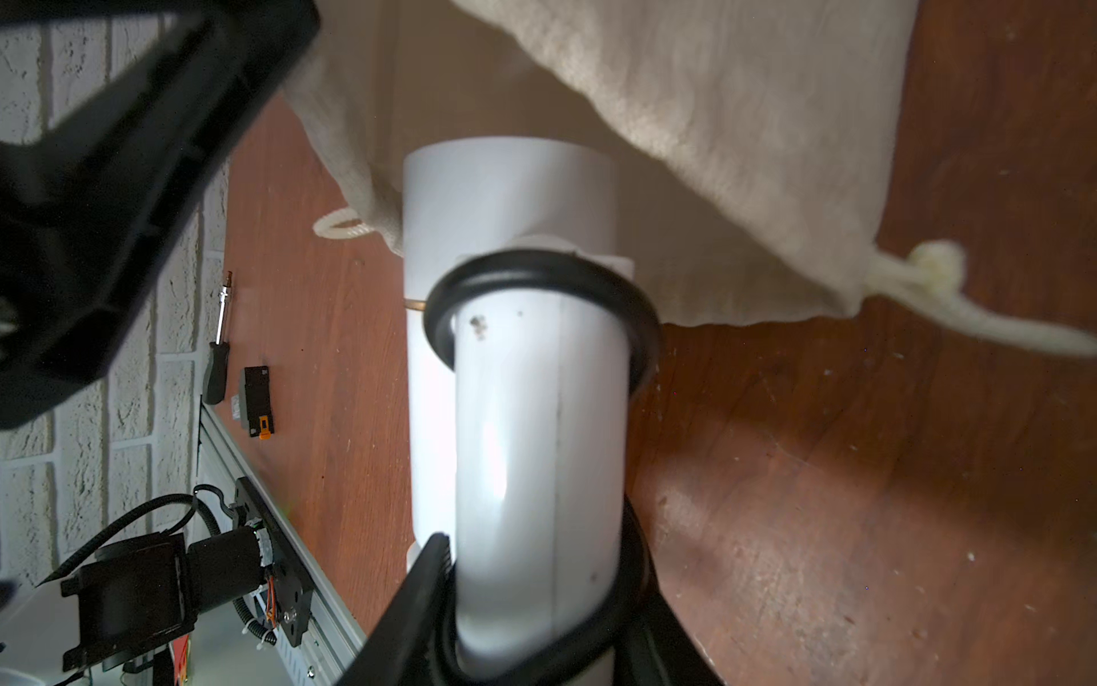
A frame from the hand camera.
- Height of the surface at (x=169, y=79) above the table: 13.5 cm
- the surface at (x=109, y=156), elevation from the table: 14.3 cm
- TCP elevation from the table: 7.9 cm
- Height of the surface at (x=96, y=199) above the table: 14.4 cm
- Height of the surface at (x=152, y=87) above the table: 13.7 cm
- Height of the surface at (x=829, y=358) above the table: 0.0 cm
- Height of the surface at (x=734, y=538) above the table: 0.0 cm
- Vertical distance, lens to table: 15.2 cm
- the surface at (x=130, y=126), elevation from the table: 14.0 cm
